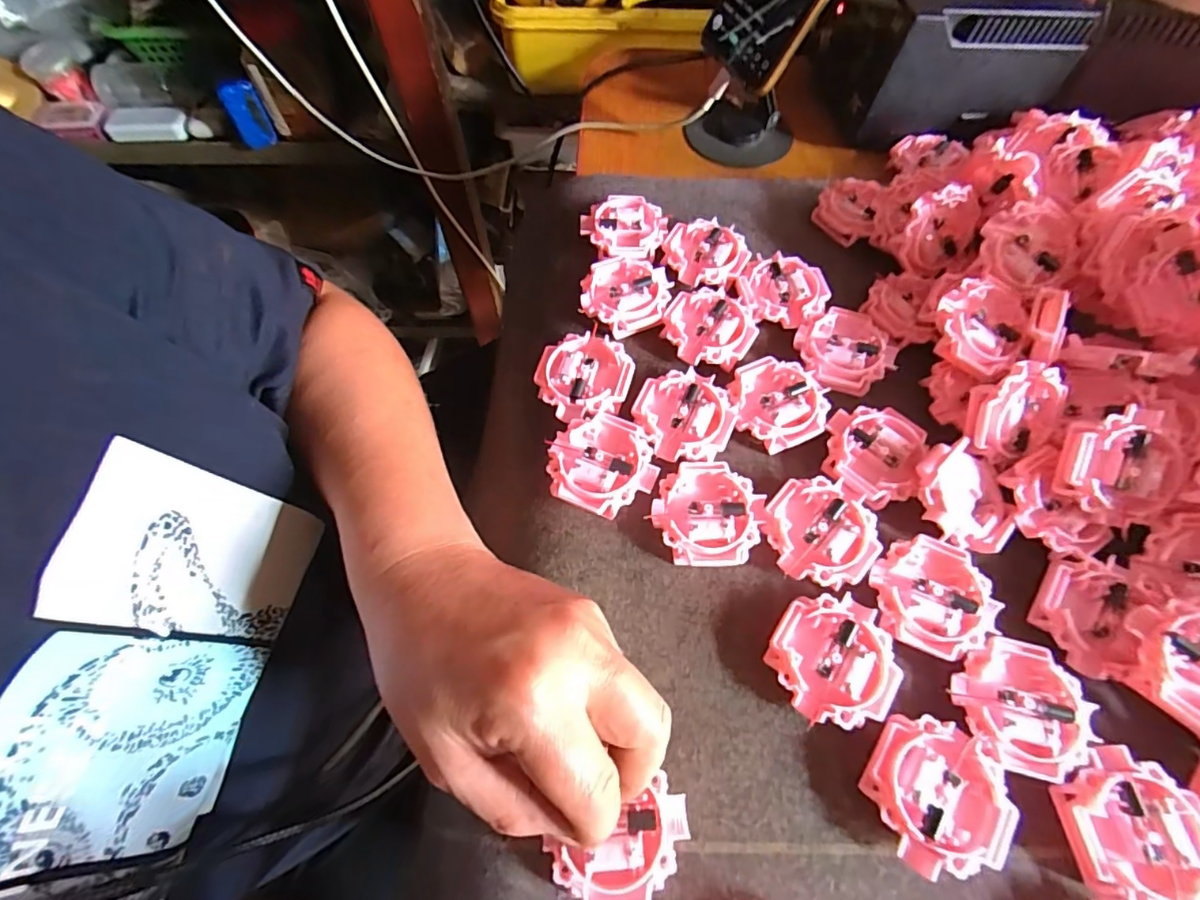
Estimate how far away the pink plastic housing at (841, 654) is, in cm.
24.1
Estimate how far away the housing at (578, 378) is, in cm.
30.0
